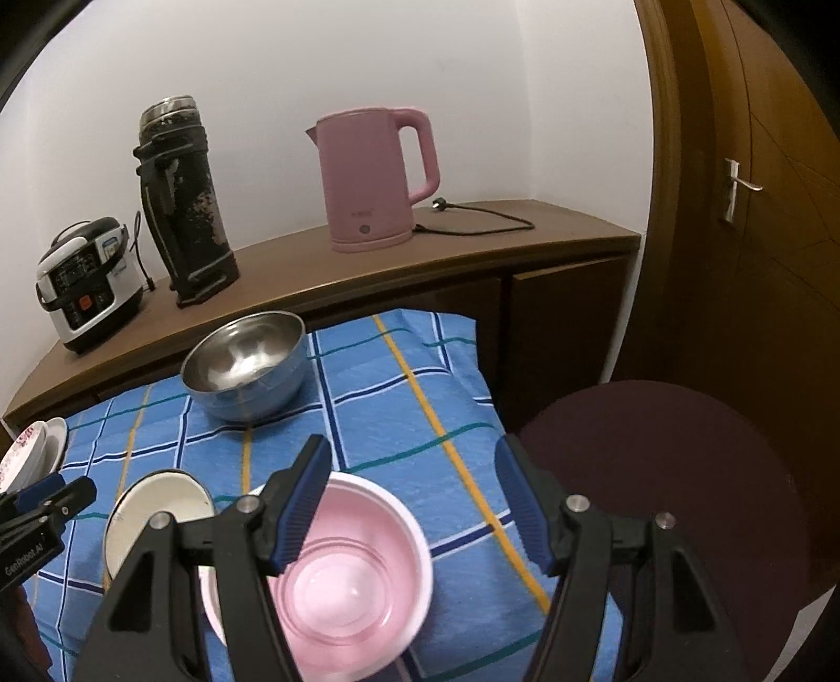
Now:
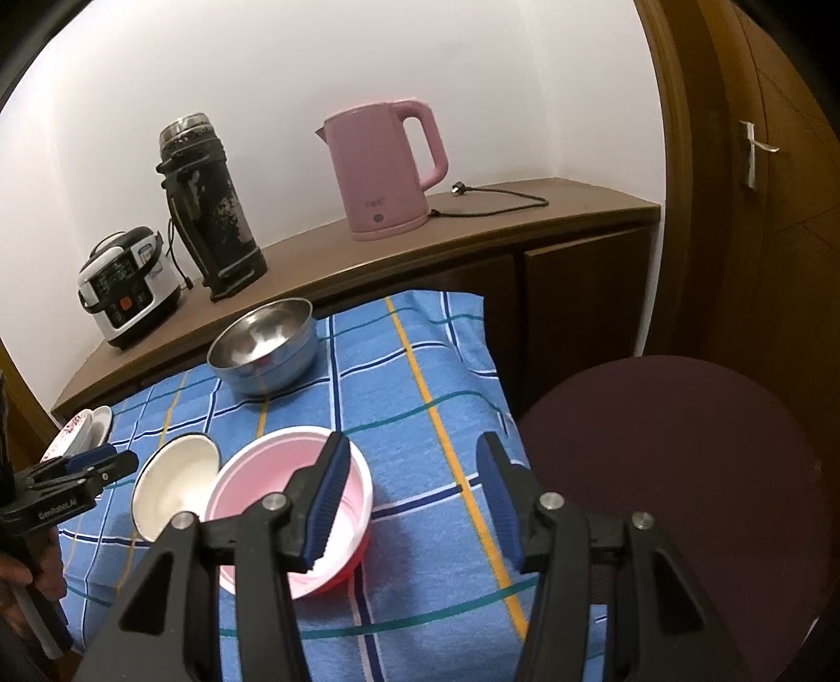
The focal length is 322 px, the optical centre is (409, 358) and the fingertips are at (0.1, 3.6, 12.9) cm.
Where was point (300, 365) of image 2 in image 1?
[290, 390]
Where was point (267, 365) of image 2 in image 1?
[253, 389]
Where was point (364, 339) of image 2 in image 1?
[357, 362]
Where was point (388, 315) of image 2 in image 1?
[380, 335]
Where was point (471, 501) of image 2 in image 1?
[504, 540]
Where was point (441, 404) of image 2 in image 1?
[457, 438]
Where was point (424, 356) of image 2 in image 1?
[429, 383]
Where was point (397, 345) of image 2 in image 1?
[396, 371]
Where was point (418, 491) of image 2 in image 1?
[446, 534]
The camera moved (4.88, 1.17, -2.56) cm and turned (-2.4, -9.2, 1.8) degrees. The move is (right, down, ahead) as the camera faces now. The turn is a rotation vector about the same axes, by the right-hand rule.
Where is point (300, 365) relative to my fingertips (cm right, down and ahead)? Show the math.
Same point in image 1: (290, 390)
Lens distortion: small
Corrected for the turn = (290, 390) rotated by (2.4, 9.2, -1.8) degrees = (347, 378)
Disparity in x = 347 - 300 = 47 px
Pixels from centre = 347 - 409 = -62 px
Depth = (focal length * move right - pixels from centre * move ahead) / disparity = (322 * 4.88 - (-62) * (-2.56)) / 47 = (1571.36 - 158.72) / 47 = 1412.64 / 47 = 30.1 cm
Right of the camera: about -10.6 cm
Down from the camera: about 0.7 cm
From the fingertips = (right, down, depth) - fingertips = (-10.6, 0.7, 30.1) - (0.1, 3.6, 12.9) = (-10.7, -2.9, 17.2) cm
Would the fingertips close on that exact spot? no
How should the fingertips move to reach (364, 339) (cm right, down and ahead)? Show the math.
Same point in image 1: (357, 362)
Lens distortion: small
Corrected for the turn = (357, 362) rotated by (2.4, 9.2, -1.8) degrees = (409, 349)
Disparity in x = 409 - 364 = 45 px
Pixels from centre = 409 - 409 = 0 px
Depth = (focal length * move right - pixels from centre * move ahead) / disparity = (322 * 4.88 - 0 * (-2.56)) / 45 = (1571.36 - 0) / 45 = 1571.36 / 45 = 34.9 cm
Right of the camera = (x - centre x) * depth / focal length = (364 - 409) * 34.9 / 322 = -4.9 cm
Down from the camera = (y - centre y) * depth / focal length = (339 - 358) * 34.9 / 322 = -2.1 cm
From the fingertips = (right, down, depth) - fingertips = (-4.9, -2.1, 34.9) - (0.1, 3.6, 12.9) = (-5.0, -5.7, 22.0) cm
Would the fingertips close on that exact spot? no
